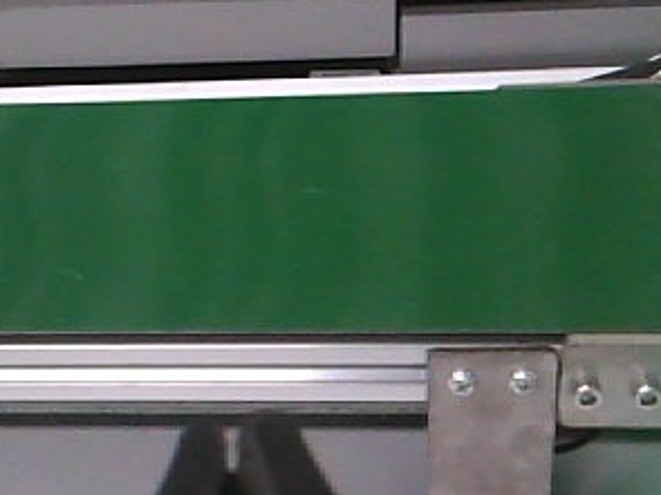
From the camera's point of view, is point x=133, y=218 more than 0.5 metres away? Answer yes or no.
no
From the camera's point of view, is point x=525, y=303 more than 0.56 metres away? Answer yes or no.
no
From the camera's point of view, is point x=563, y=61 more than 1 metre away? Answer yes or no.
no
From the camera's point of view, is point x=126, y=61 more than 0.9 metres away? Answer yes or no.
no
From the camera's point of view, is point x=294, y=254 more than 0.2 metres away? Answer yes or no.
yes
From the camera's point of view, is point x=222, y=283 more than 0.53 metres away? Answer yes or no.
no
